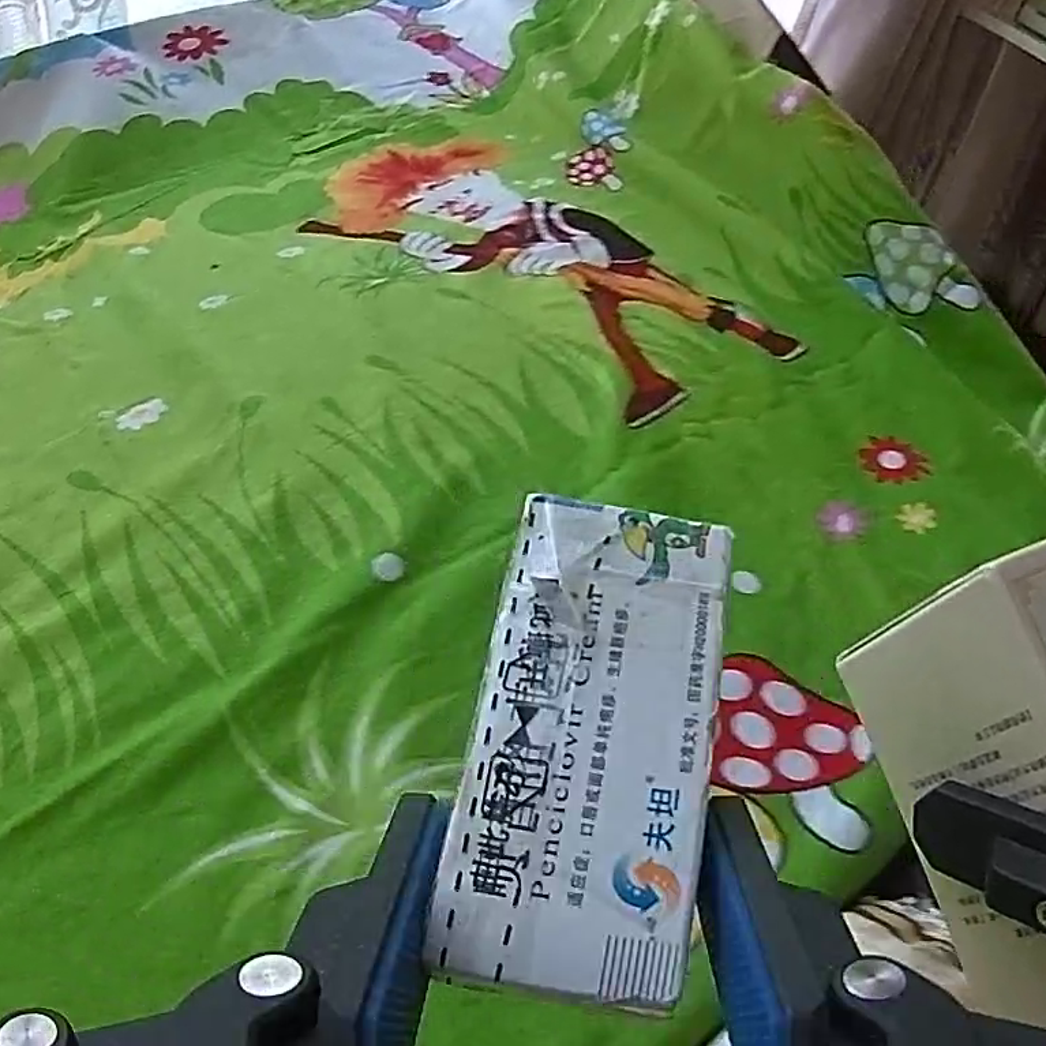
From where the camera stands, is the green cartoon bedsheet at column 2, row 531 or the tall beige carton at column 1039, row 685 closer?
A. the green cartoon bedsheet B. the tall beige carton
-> B
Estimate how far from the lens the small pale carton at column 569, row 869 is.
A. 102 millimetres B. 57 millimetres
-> A
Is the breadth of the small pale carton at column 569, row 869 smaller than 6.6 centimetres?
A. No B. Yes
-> B
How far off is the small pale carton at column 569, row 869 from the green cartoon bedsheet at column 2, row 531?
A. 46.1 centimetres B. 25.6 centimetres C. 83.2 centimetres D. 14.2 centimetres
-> B
